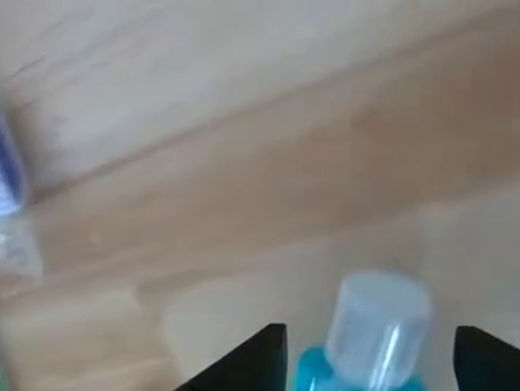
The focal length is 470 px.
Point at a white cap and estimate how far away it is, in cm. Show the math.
Pixel: (382, 314)
Endpoints: (364, 384), (394, 273)
Size in pixels = sqrt((394 - 364)^2 + (384 - 273)^2) = 115 px
True size: about 3.0 cm
Depth = focal length * true size / size in pixels = 470 * 3.0 / 115 = 12.3 cm
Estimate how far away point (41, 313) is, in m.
0.155
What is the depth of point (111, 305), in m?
0.146
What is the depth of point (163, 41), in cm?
10.6
